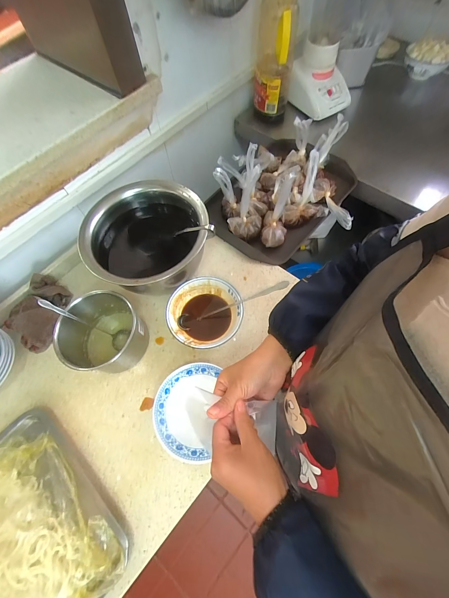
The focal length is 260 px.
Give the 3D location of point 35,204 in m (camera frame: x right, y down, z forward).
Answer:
(-0.431, -0.216, 0.593)

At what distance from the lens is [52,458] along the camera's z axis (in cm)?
48.9

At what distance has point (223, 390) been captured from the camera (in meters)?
0.35

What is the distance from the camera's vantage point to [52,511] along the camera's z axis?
45.4cm

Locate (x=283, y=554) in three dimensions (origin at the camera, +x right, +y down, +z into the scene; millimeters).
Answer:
(51, 220, 223)

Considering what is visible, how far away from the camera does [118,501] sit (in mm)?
468

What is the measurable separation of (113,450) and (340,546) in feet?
1.42

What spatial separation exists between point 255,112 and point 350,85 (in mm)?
308

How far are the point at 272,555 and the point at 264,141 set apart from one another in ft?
3.29

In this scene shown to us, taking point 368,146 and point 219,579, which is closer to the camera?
point 219,579

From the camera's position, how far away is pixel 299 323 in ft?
1.08

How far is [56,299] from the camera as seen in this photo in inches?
24.82

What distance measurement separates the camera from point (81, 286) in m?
0.72

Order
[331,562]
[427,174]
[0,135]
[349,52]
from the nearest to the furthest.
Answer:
[331,562]
[0,135]
[349,52]
[427,174]

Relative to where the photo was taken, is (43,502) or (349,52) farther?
(349,52)

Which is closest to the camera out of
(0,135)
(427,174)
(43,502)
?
(43,502)

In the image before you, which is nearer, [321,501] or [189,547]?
[321,501]

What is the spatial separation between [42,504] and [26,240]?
1.860ft

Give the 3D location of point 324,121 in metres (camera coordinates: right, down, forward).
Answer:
(0.311, -0.556, 0.810)

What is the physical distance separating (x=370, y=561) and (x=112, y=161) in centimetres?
81.6

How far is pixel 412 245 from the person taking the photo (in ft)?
0.69

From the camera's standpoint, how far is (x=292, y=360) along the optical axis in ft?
1.12

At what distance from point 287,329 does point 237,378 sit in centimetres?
9.0
